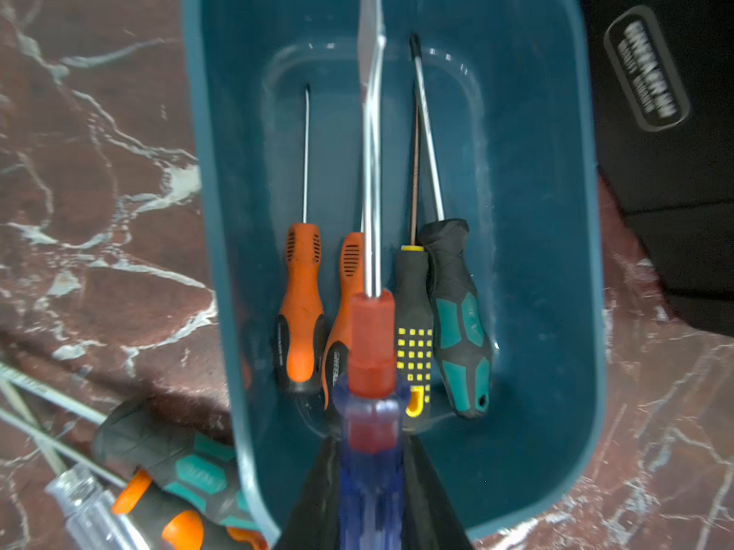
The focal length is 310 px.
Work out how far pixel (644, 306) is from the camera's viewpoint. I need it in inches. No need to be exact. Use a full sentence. Seen from the camera, pixel (644, 306) lies at a depth of 9 inches.
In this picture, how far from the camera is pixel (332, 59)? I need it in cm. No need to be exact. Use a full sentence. Pixel (332, 59) has a depth from the camera of 17 centimetres.
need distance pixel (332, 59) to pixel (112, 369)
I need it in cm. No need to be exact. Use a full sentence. The actual distance between pixel (332, 59) and pixel (112, 369) is close to 19 centimetres.
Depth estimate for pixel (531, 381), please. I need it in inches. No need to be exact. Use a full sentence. Seen from the camera, pixel (531, 381) lies at a depth of 8 inches.
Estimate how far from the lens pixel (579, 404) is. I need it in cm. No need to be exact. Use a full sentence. Pixel (579, 404) appears at a camera distance of 17 centimetres.
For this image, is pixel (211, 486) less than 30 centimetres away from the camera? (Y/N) Y.
